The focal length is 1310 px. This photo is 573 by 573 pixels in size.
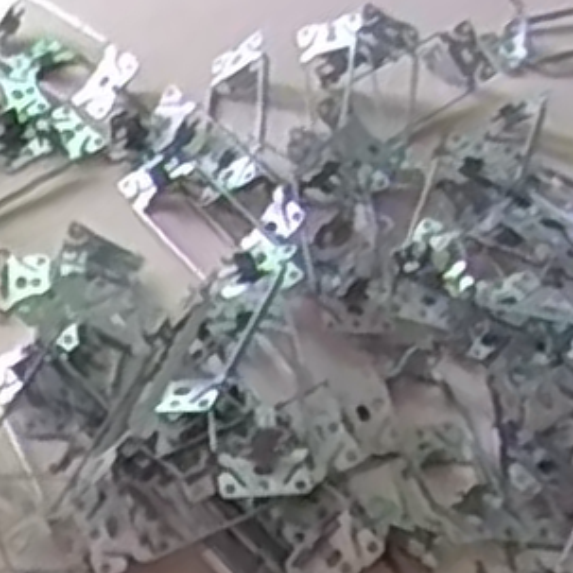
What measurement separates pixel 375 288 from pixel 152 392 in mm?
127

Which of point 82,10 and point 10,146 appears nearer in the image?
point 10,146

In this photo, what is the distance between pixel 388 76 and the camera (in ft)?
2.129

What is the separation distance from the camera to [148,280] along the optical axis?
1.915 ft

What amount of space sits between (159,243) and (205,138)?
0.060 meters

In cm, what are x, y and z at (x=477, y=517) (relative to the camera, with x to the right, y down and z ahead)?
(7.4, 8.9, 50.4)

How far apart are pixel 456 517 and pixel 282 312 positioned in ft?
0.388

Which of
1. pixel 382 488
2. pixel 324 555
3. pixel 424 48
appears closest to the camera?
pixel 324 555

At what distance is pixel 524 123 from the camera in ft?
2.085

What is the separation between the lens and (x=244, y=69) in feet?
2.164

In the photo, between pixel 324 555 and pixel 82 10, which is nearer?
pixel 324 555

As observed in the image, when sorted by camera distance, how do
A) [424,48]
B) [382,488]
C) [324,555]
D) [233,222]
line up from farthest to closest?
[424,48] > [233,222] > [382,488] > [324,555]

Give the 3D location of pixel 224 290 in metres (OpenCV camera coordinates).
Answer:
(-0.027, 0.002, 0.576)

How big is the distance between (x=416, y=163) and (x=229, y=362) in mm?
150

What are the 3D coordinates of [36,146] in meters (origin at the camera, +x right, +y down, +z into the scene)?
(-0.118, -0.066, 0.626)

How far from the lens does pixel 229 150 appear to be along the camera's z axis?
0.610 meters

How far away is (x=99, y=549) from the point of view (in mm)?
471

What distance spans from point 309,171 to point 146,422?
0.520 ft

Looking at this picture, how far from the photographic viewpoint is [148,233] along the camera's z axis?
0.596 m

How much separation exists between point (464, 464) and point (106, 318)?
15.6 cm

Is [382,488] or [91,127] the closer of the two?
[382,488]

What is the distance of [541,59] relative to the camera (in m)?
0.683

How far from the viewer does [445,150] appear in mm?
603
